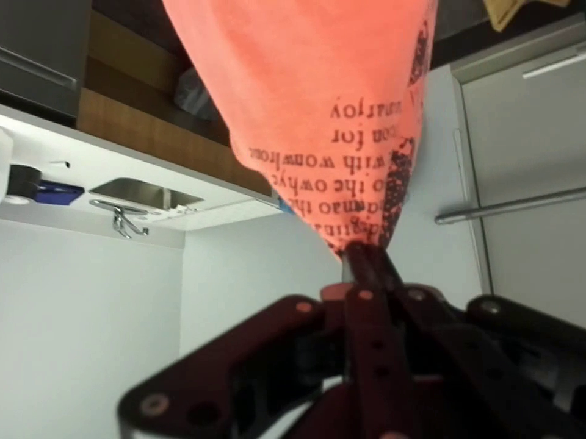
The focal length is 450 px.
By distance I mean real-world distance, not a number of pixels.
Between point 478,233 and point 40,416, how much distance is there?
1879mm

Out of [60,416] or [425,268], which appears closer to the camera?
[60,416]

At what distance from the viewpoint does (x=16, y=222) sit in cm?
167.6

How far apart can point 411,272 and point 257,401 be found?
203.4 centimetres

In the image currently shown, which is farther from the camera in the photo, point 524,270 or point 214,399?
point 524,270

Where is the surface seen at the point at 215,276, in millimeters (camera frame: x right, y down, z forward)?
(-390, 288, 2246)

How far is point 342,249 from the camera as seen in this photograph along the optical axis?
0.163 m

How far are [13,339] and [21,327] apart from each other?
49mm

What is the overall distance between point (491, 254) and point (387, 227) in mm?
1958

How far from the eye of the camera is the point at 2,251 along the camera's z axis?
161.9cm

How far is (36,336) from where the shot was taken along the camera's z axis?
5.442 ft

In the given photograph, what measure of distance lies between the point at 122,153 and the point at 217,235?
99.0 cm

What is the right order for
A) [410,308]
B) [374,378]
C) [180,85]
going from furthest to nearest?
[180,85]
[410,308]
[374,378]

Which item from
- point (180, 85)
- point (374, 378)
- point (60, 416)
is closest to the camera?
point (374, 378)

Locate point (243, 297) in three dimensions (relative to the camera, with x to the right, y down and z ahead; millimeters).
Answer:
(-244, 384, 2181)

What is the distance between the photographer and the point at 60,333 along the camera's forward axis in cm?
172.8

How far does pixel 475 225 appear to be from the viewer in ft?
6.429

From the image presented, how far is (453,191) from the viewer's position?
80.36 inches

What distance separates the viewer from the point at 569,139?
1.884 metres

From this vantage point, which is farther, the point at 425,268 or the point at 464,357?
the point at 425,268

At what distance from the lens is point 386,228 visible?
16.3 cm

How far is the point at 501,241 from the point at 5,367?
6.527 feet

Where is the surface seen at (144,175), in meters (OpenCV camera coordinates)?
(-0.512, -0.153, 1.532)
